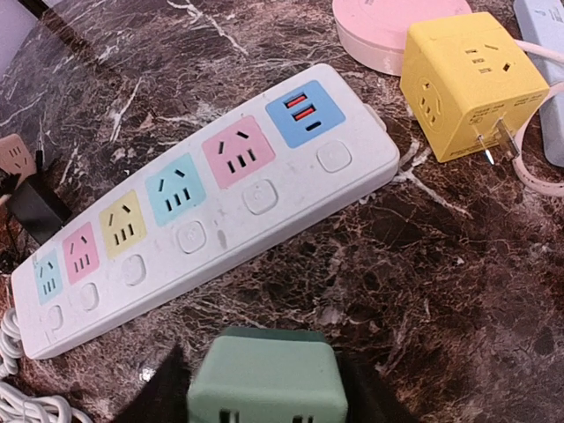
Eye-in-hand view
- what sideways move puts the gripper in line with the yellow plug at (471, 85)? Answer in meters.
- Right by 0.087 m
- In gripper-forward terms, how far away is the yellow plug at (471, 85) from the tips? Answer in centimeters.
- About 5.9 cm
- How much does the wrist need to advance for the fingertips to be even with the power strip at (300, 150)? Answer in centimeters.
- About 8.7 cm
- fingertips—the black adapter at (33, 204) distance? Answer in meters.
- About 0.220 m
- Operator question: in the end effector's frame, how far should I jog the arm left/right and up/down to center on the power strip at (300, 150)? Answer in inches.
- Right by 0.5 in / up by 2.0 in
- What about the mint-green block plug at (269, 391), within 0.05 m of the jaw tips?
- Yep
